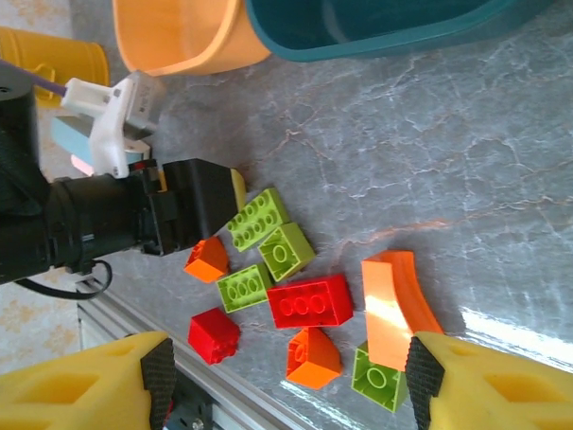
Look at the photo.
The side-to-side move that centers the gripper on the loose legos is 1.4 centimetres right.
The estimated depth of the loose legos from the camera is 26.6 centimetres.
